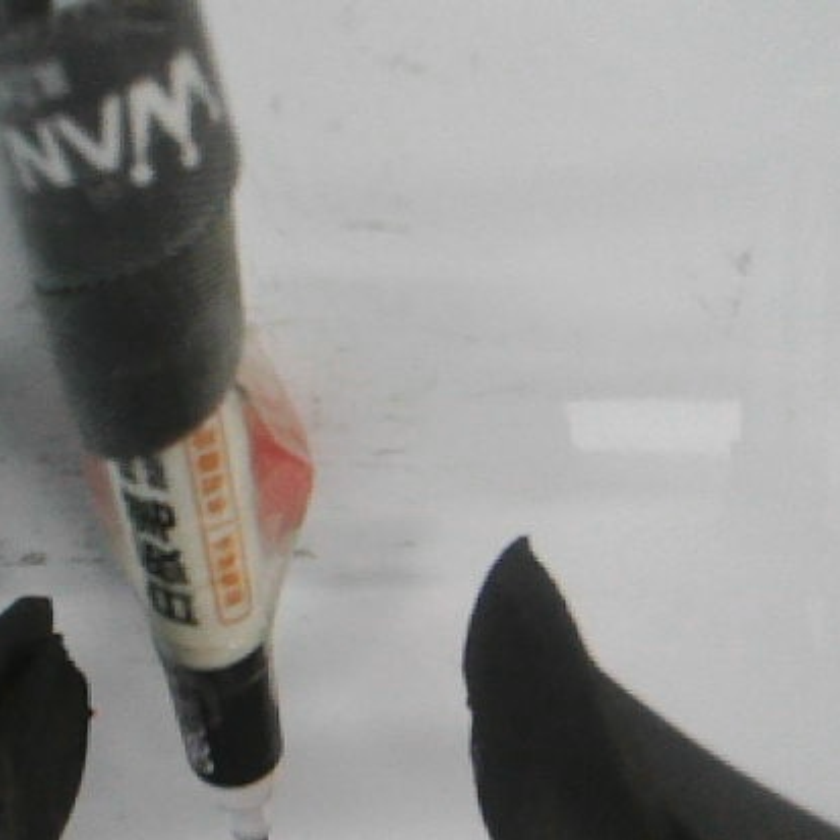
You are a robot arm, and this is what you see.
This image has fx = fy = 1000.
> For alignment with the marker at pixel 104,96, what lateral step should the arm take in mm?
Left 13 mm.
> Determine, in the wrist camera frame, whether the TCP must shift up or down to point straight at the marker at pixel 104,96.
Up.
